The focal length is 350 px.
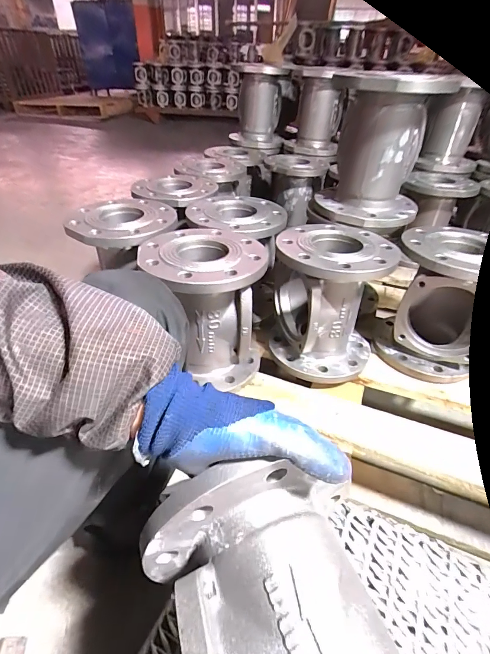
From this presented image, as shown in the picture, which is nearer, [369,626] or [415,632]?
[369,626]

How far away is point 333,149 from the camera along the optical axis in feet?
3.400

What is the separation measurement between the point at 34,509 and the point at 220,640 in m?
0.155

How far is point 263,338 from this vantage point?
710mm

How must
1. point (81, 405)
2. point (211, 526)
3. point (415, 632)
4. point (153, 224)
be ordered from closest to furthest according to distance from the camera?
point (81, 405), point (211, 526), point (415, 632), point (153, 224)

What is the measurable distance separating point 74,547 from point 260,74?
1158mm

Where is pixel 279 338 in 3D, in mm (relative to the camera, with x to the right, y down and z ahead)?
(69, 23, 695)

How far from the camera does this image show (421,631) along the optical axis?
1.100ft

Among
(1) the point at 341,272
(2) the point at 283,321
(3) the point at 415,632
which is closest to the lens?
(3) the point at 415,632

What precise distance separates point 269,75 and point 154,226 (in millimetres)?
634

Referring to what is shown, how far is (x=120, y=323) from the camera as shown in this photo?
23.8 centimetres

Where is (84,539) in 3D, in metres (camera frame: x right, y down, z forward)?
(-0.264, 0.350, 0.570)

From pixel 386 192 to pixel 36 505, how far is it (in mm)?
681

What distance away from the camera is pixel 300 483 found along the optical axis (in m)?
0.281

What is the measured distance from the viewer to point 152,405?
0.231m

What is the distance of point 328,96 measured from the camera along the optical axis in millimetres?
986

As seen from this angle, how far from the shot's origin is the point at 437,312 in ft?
2.213

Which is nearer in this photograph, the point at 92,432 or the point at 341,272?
the point at 92,432

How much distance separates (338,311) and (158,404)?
411 mm

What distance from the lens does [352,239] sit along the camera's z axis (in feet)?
1.890

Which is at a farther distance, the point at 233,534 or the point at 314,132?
the point at 314,132

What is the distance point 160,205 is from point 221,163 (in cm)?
36.6

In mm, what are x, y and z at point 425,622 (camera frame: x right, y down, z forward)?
(177, 290, 341)
